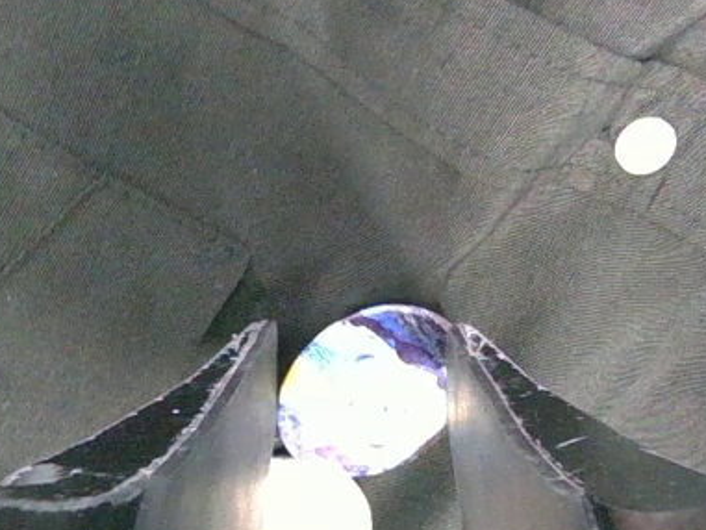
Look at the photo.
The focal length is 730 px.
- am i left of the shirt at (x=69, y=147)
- No.
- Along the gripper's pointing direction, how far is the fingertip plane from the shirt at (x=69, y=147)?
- Approx. 1.2cm.
